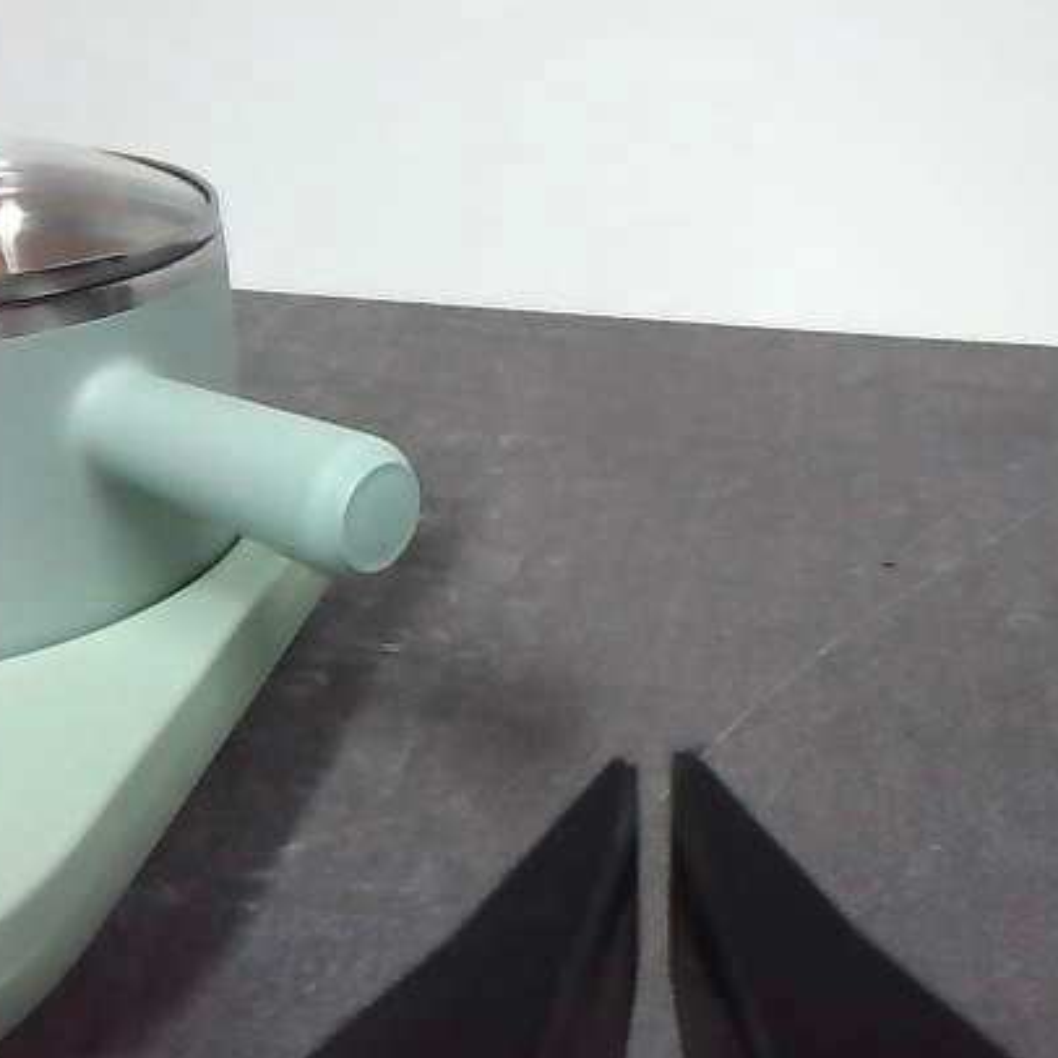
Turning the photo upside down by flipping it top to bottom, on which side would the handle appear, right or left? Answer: left
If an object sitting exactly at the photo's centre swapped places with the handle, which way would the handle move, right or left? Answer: right
